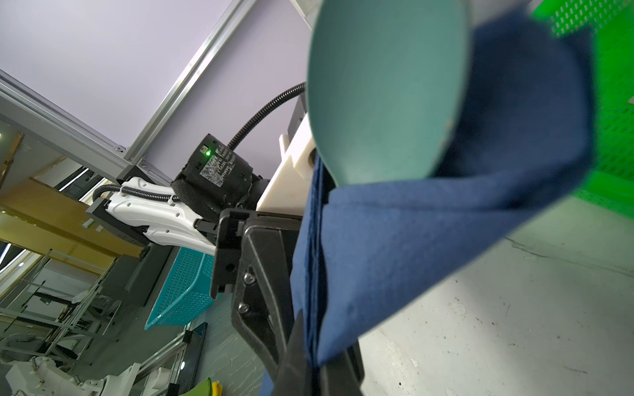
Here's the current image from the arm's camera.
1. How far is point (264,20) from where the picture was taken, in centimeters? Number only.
45.7
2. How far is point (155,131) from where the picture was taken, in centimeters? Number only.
53.9
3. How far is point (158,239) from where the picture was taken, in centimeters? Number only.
39.1
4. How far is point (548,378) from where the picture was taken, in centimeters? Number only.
19.5
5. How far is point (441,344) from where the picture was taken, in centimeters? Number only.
25.7
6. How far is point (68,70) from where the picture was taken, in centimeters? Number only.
47.6
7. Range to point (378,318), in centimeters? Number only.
6.1
